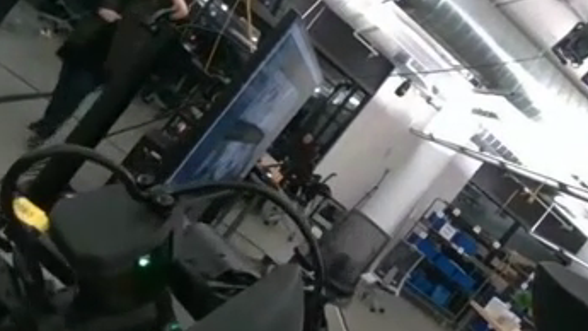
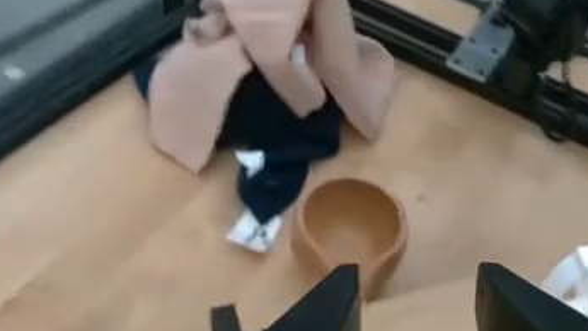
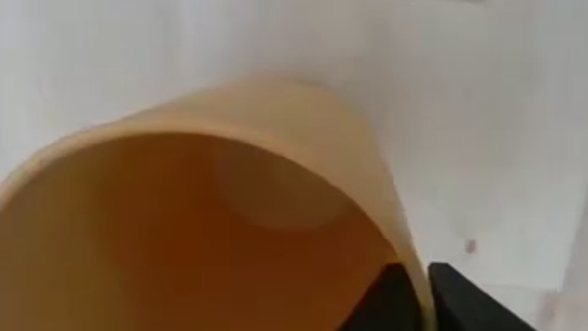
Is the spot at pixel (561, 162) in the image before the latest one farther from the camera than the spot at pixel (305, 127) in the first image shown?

Nope

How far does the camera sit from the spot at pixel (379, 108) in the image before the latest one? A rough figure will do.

0.6 meters

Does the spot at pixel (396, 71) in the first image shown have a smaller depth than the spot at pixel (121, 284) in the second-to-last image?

Nope

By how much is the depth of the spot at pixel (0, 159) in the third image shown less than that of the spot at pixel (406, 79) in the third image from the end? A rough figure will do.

4.6 meters

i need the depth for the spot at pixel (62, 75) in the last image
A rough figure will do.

0.2 meters

